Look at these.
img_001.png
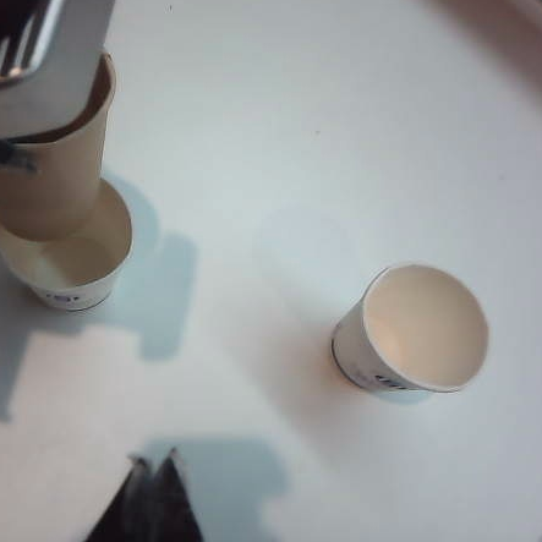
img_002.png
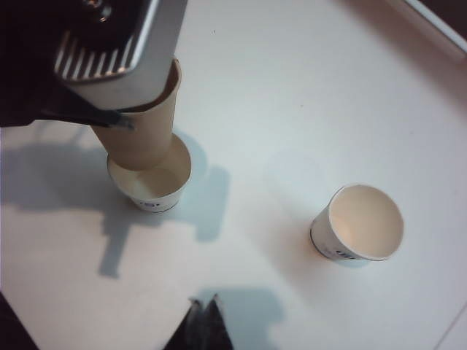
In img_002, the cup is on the right.
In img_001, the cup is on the right.
